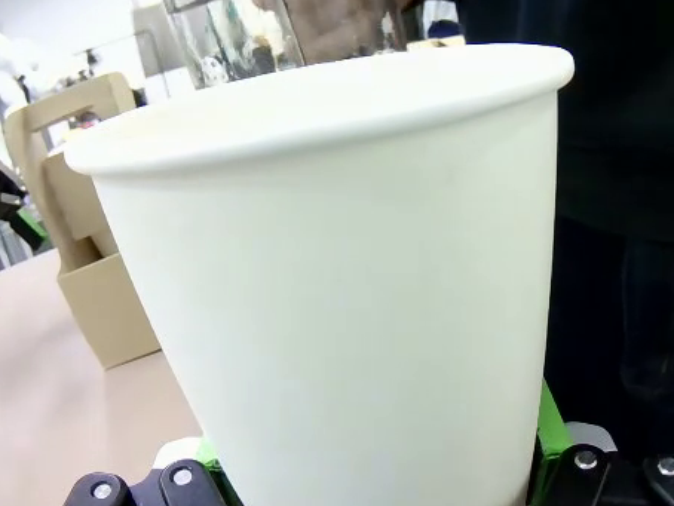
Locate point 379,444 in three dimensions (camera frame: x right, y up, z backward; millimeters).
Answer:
(6, -28, -76)

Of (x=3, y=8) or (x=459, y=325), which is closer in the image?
(x=459, y=325)

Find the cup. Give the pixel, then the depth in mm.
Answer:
[343, 328], 67 mm

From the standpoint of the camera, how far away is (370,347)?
68 millimetres

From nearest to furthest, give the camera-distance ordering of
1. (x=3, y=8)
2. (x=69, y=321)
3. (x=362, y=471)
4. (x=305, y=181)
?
(x=305, y=181) < (x=362, y=471) < (x=69, y=321) < (x=3, y=8)

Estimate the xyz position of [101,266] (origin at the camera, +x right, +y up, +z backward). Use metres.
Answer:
(-0.182, -0.010, -0.391)

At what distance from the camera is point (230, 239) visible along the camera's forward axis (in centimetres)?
6.2

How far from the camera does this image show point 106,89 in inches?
17.10

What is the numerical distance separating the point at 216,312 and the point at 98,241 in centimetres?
48.3

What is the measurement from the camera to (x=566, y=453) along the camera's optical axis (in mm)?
95

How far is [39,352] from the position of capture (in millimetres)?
480

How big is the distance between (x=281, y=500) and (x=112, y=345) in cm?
37.7

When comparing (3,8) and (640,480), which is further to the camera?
(3,8)

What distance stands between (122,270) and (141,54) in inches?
217.42

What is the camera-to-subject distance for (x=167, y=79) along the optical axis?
17.280 ft

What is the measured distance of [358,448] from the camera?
0.077m

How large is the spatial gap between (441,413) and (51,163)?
1.479ft

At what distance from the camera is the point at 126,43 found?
5.101 metres
